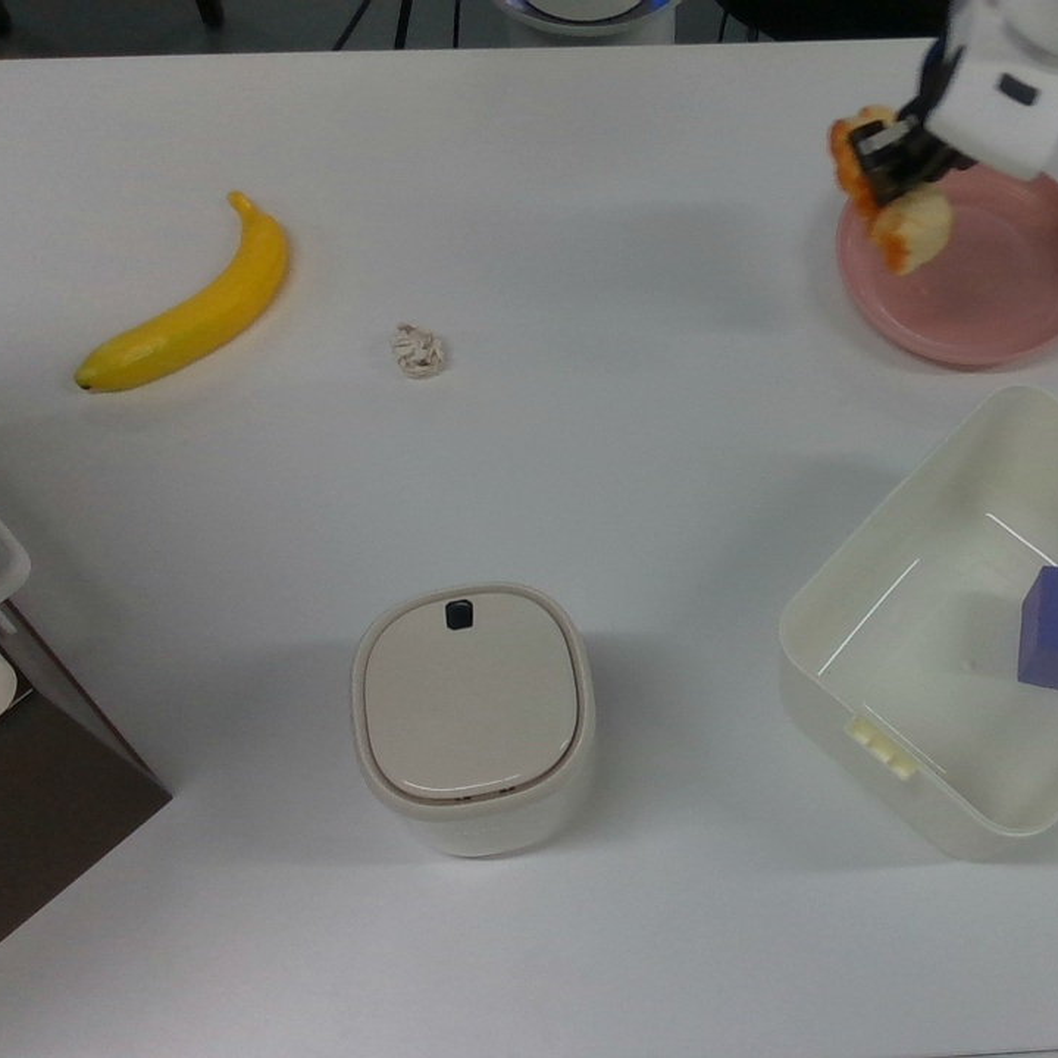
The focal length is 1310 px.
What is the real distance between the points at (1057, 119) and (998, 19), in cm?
5.8
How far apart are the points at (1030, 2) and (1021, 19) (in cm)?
1.0
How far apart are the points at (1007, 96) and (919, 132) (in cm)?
10.5
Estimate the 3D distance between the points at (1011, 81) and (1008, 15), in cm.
3.1
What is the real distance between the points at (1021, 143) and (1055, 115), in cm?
2.3
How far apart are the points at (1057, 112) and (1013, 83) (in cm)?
2.8
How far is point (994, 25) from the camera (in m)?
0.659
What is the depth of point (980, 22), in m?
0.658
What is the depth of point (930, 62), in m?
0.735
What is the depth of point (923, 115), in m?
0.750
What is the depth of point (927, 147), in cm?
78.8
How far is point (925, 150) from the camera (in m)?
0.790
